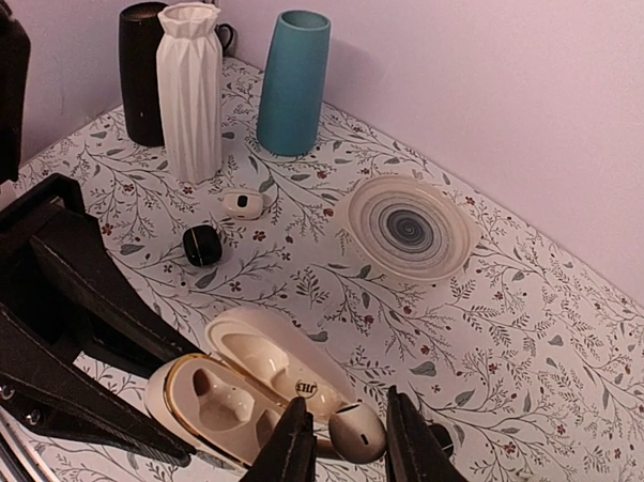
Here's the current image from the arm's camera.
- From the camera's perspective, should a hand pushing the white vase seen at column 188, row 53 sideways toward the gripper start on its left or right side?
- left
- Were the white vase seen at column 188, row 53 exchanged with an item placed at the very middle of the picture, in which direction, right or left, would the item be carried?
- left
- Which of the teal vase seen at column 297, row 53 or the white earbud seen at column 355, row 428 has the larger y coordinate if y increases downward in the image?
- the white earbud
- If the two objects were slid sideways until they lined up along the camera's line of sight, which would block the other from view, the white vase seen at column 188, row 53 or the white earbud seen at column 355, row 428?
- the white earbud
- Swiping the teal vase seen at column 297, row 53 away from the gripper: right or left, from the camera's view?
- left
